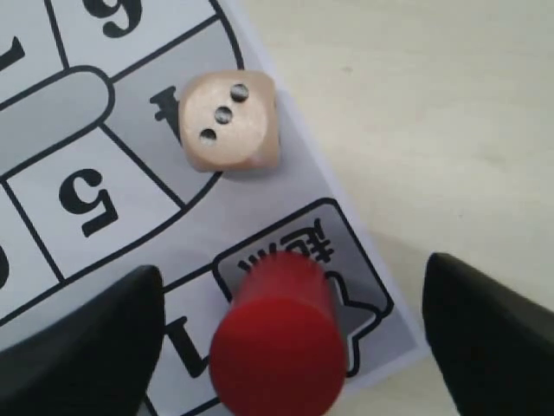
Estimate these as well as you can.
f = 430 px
Question: Which is farther out, the surface at [383, 27] or the surface at [267, 379]?
Answer: surface at [383, 27]

Question: Measure how far the surface at [99, 227] and the surface at [383, 27] are from each other. (in mm) No need to be exact. Digits only.
Answer: 129

Question: Does the camera see the surface at [99, 227] at a greater distance than the surface at [454, 308]?
Answer: Yep.

Question: Please report the distance between the lens and the surface at [387, 48]. (in mm) No need to be exact. Digits only.
Answer: 155

Question: Along the viewing direction, how far away is the surface at [90, 207]? (in mm) No need to be exact. Digits only.
Answer: 164

